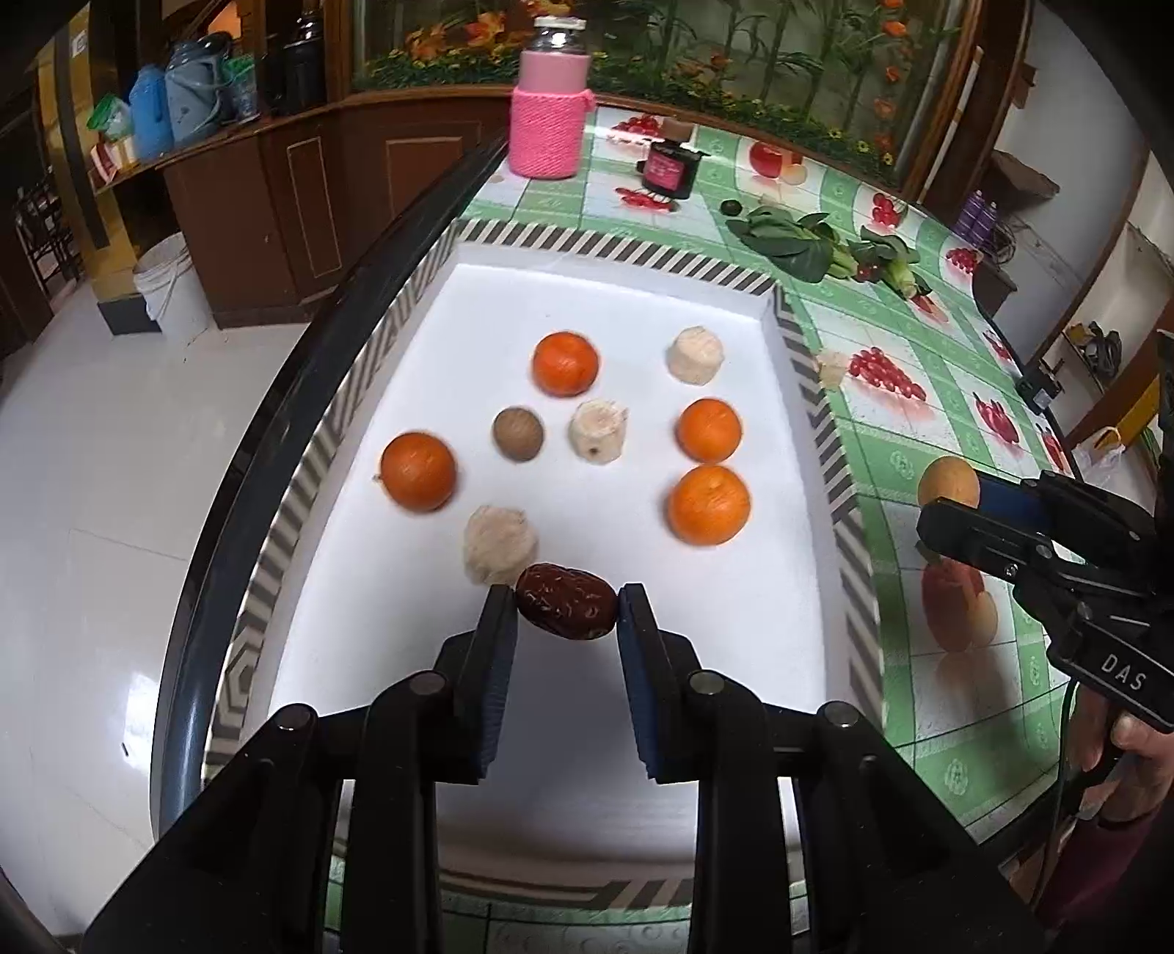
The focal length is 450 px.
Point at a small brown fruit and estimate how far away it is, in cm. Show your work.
Pixel: (518, 434)
Edge pixels: (502, 410), (535, 457)
Size in the image = sqrt((535 - 502)**2 + (457 - 410)**2) = 57 px
Physical size ~ 2.4 cm
Depth = focal length * physical size / size in the image = 450 * 2.4 / 57 = 18.9 cm
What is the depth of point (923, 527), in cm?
11.6
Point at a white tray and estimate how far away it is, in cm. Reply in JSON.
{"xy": [610, 254], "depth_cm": 26.7}
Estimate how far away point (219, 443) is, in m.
1.019
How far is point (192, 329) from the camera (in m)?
1.210
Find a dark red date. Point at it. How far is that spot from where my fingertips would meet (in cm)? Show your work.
Where the fingertips would meet: at (564, 598), depth ~ 13.1 cm
Dark red date: at (566, 602), depth ~ 11.4 cm
Forward = object depth - fingertip depth = 11.4 - 13.1 = -1.7 cm
Right of the fingertips ~ 0.0 cm
Down from the fingertips ~ -0.3 cm
Distance = sqrt(forward**2 + right**2 + down**2) = sqrt((-1.7)**2 + 0.0**2 + (-0.3)**2) = 1.7 cm
